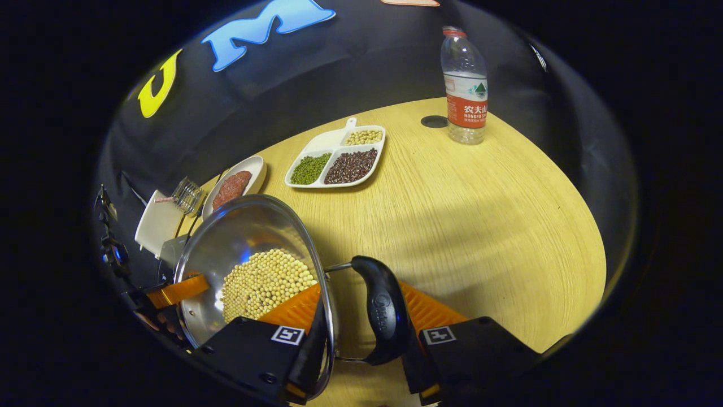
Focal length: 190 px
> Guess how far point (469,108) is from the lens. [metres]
0.174 metres.
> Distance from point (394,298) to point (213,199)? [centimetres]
47.6 centimetres.
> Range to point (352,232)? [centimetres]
19.5 centimetres.
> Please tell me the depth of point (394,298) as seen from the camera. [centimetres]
8.9 centimetres.
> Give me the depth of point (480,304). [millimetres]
107 millimetres.
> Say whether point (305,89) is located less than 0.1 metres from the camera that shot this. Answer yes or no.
No.
